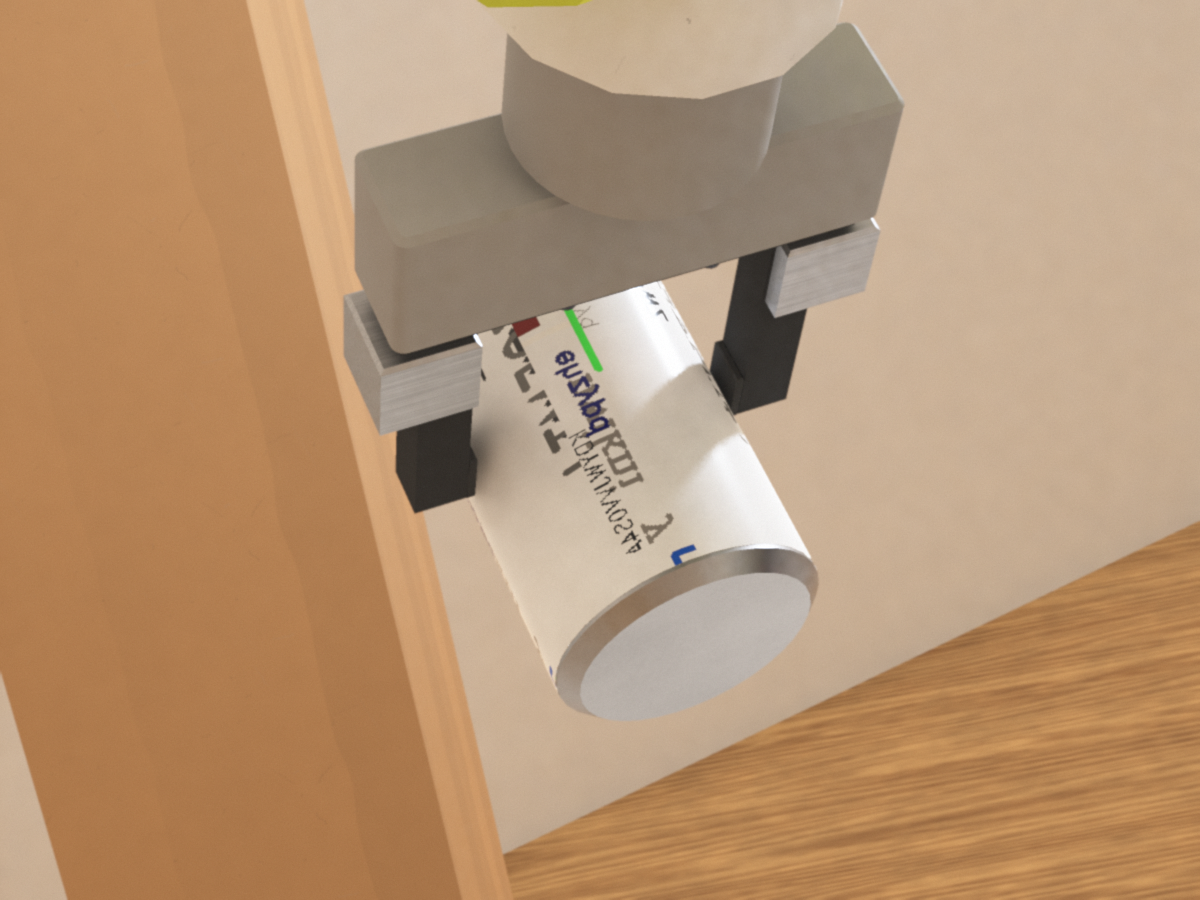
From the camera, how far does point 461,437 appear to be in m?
0.60

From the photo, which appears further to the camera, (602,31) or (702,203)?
(702,203)

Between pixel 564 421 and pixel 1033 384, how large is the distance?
112.96 inches

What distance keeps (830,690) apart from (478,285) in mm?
2811

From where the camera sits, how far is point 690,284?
3097 mm

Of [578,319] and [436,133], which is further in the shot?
[578,319]

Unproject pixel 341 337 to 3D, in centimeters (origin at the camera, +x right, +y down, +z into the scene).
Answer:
(-13.5, -5.9, 138.6)

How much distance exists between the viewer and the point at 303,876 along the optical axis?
4.699ft

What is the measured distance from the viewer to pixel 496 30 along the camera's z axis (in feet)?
9.52

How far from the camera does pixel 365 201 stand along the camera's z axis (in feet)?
1.75

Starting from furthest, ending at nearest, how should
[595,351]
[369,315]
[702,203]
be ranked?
1. [595,351]
2. [369,315]
3. [702,203]

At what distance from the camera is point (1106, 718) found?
10.208 feet

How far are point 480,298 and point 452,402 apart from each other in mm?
38

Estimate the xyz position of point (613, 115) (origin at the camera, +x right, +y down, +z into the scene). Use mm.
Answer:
(3, -63, 501)

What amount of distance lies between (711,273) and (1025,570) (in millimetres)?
662

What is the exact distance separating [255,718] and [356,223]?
885 millimetres

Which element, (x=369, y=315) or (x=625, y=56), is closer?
(x=625, y=56)

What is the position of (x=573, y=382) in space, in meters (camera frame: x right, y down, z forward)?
(-0.006, -0.016, 0.608)

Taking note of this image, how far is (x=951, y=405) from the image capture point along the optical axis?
3.35 metres

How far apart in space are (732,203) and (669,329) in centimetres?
7.7

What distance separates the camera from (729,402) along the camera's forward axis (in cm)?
63.8

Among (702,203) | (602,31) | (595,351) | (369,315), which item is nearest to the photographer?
(602,31)

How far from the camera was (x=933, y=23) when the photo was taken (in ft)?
10.59
